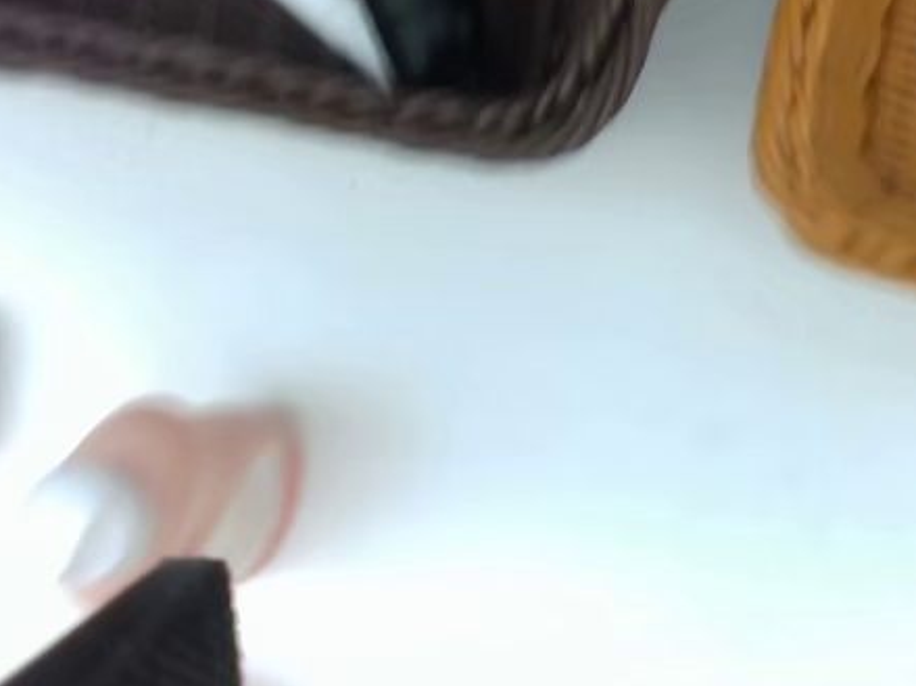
> How far forward must the end effector still travel before its fingertips draw level with the bottle @ x=170, y=478?
0.158 m
> Camera view: the bottle @ x=170, y=478 left or right of the gripper?
Left
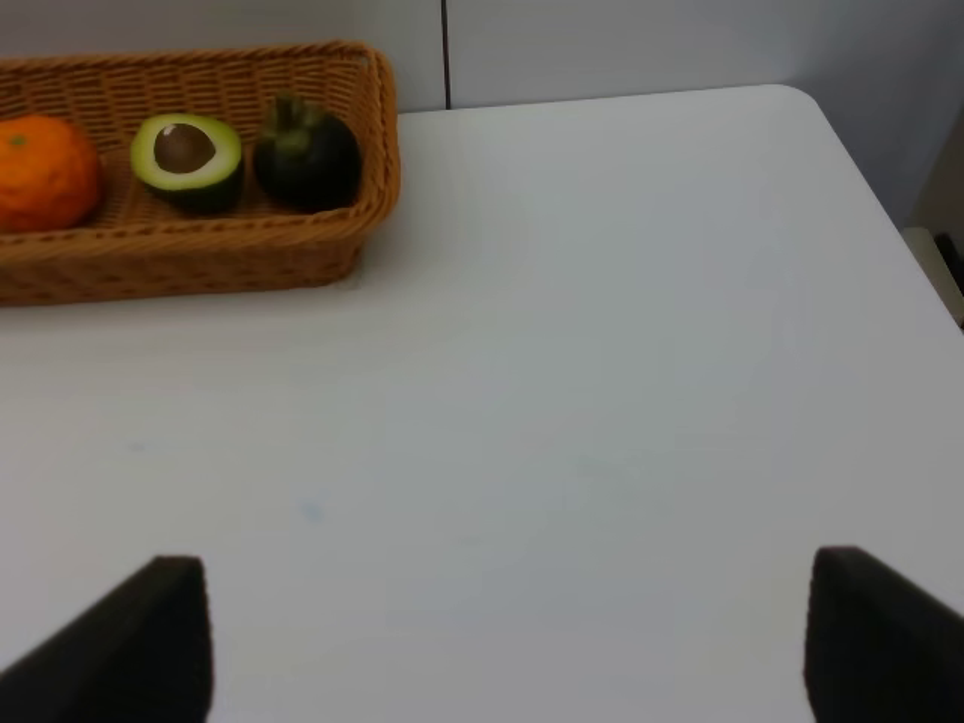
> How far forward must the end effector still travel before its fingertips draw level with the tan basket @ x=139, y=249?
0.366 m
> Camera view: the tan basket left or right of the gripper?
Left
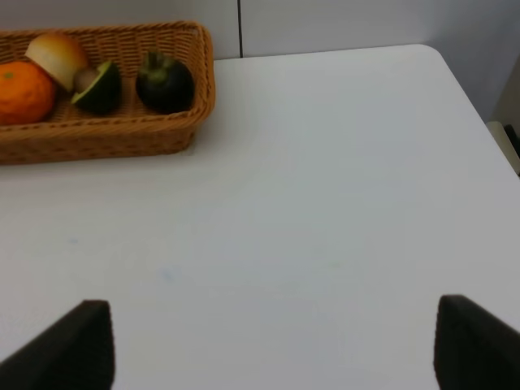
> How far forward must the end effector still travel before its fingertips draw level with the tan basket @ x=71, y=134?
0.365 m
> Camera view: the tan basket left or right of the gripper?
Left
